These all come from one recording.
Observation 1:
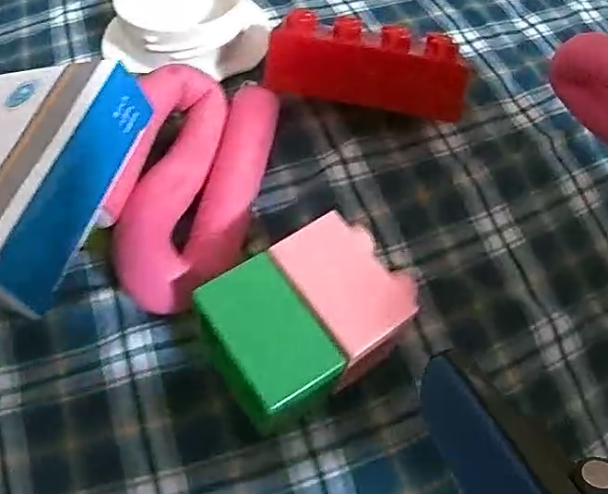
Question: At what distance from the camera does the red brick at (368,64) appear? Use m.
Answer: The red brick at (368,64) sits about 0.167 metres away.

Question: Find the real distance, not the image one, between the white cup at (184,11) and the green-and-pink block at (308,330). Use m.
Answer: I'd say 0.129 metres.

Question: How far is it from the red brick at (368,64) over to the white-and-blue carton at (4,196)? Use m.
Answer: 0.112 metres

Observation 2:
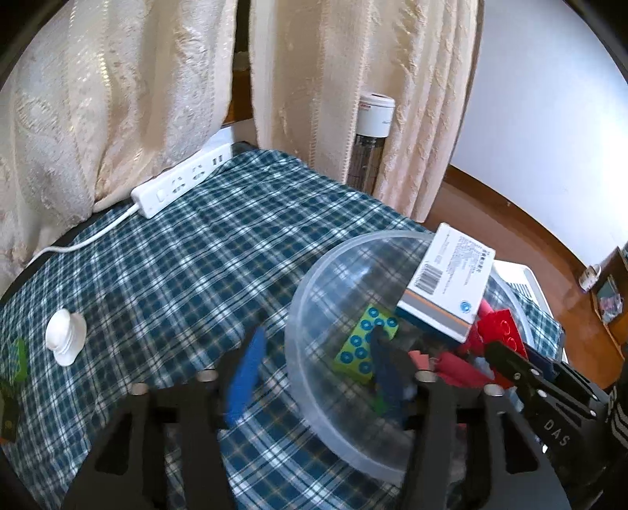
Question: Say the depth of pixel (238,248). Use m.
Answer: Roughly 0.249 metres from the viewpoint.

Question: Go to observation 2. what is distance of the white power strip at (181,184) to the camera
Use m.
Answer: Its depth is about 0.308 metres.

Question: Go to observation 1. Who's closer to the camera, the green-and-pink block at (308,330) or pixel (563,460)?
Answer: Pixel (563,460), I think.

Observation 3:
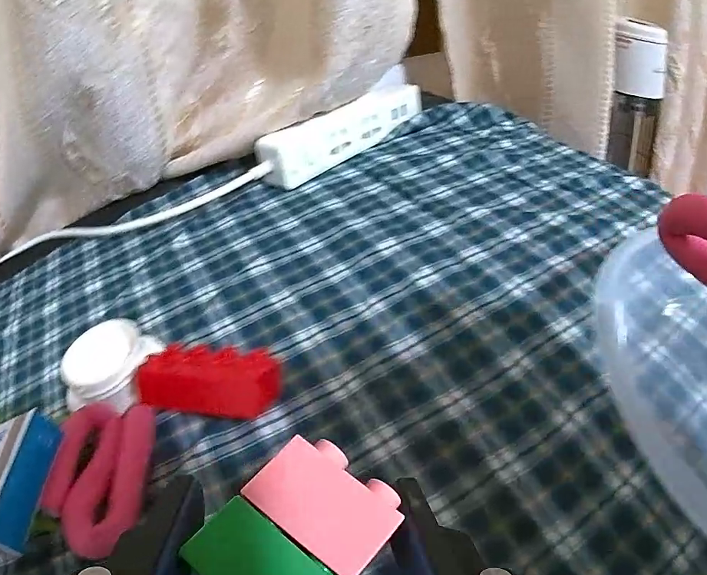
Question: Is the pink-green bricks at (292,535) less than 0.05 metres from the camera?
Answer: no

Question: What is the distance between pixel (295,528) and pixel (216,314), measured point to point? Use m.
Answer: About 0.201 metres, straight-line.

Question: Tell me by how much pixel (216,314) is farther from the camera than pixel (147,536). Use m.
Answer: It's 0.194 metres farther away.

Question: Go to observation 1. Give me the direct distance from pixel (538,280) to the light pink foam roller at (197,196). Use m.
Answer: They're about 0.105 metres apart.

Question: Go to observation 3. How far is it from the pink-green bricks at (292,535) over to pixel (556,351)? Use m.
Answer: roughly 0.176 metres

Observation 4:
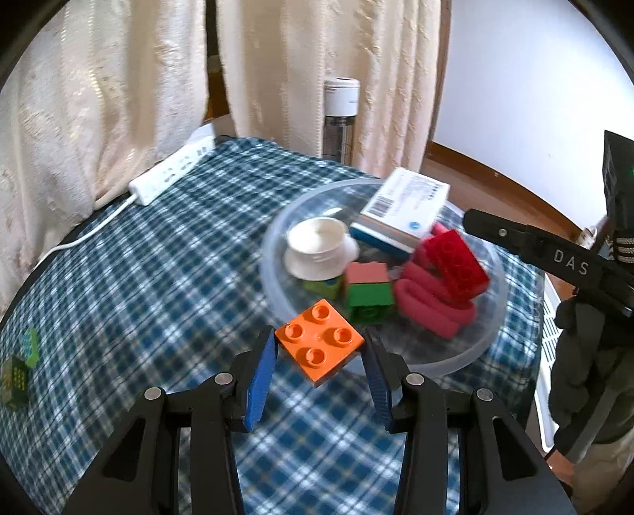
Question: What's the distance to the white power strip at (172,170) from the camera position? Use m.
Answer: Maybe 0.338 metres.

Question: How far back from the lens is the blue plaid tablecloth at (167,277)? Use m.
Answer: Somewhere near 0.220 metres.

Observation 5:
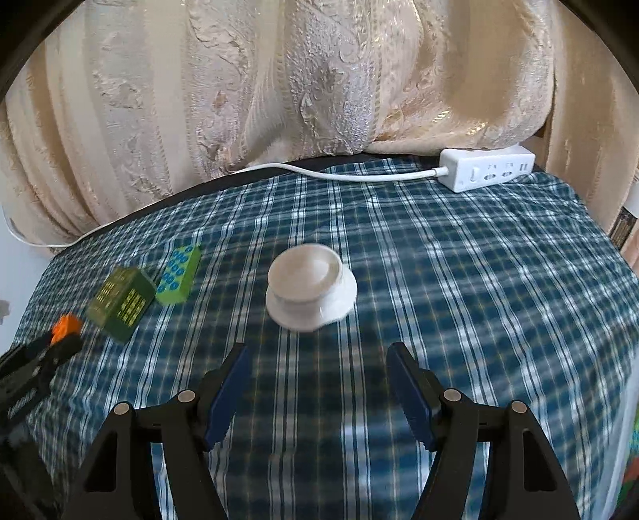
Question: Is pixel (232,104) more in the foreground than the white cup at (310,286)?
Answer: no

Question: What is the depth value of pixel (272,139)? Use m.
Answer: 0.289 metres or so.

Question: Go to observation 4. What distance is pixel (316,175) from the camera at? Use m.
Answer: 0.338 metres or so.

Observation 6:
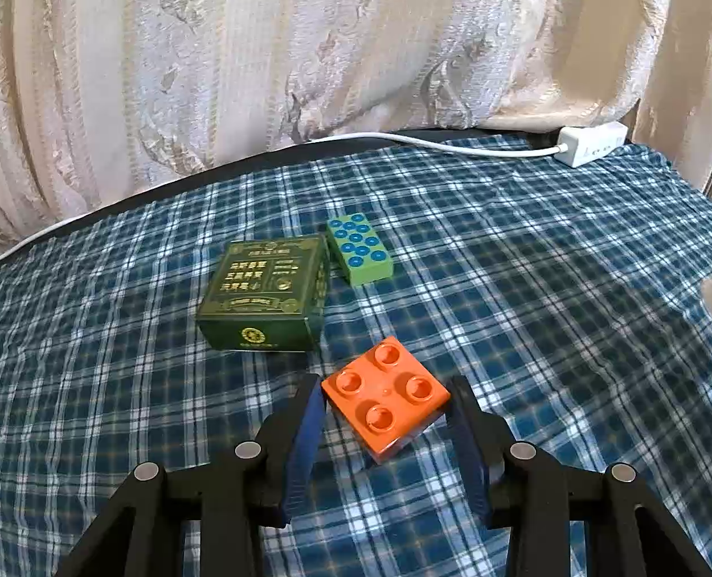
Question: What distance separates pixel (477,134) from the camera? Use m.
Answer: Somewhere near 0.389 metres.

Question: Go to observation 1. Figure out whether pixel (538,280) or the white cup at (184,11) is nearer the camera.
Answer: Pixel (538,280) is in front.

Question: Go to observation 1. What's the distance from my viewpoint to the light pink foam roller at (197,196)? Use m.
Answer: Looks like 0.157 metres.

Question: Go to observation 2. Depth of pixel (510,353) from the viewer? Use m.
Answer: Estimated at 0.116 metres.

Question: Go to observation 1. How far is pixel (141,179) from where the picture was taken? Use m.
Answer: It's roughly 0.159 metres from the lens.

